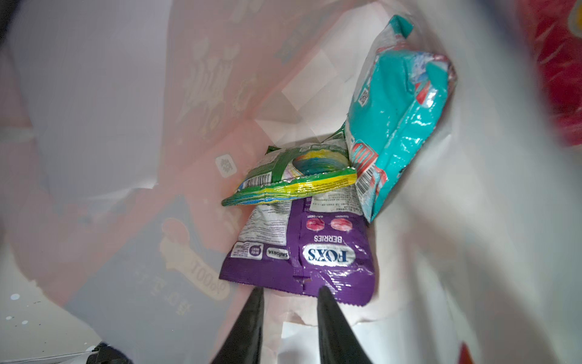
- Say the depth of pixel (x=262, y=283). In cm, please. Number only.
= 17.7
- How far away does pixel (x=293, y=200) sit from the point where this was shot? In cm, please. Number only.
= 19.9
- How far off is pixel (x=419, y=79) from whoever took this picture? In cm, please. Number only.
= 11.4
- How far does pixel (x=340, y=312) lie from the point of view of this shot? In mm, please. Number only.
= 75
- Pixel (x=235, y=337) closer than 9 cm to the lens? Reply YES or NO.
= YES.
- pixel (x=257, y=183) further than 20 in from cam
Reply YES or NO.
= NO.
